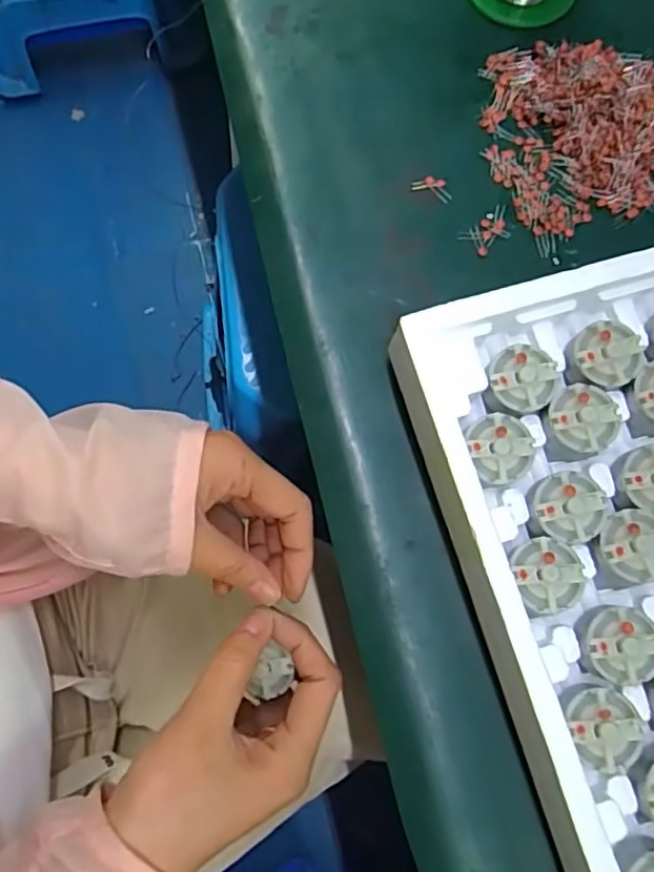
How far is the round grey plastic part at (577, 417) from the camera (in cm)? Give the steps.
Endpoints: (542, 421), (622, 421)
Real size ≈ 3.7 cm
Apparent size = 622 − 542 = 80 px
Focal length ≈ 640 px
Depth = focal length × real size / apparent size = 640 × 3.7 / 80 = 29.6 cm
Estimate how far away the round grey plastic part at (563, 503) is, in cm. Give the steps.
Endpoints: (528, 508), (609, 508)
Real size ≈ 3.6 cm
Apparent size = 609 − 528 = 81 px
Depth = focal length × real size / apparent size = 640 × 3.6 / 81 = 28.4 cm
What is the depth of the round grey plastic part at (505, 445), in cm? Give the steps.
Endpoints: (501, 413), (501, 487)
Real size ≈ 3.3 cm
Apparent size = 487 − 413 = 74 px
Depth = focal length × real size / apparent size = 640 × 3.3 / 74 = 28.5 cm
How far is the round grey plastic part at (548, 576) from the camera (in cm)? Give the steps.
Endpoints: (533, 539), (561, 611)
Real size ≈ 3.4 cm
Apparent size = √((561 − 533)² + (611 − 539)²) = 77 px
Depth = focal length × real size / apparent size = 640 × 3.4 / 77 = 28.3 cm
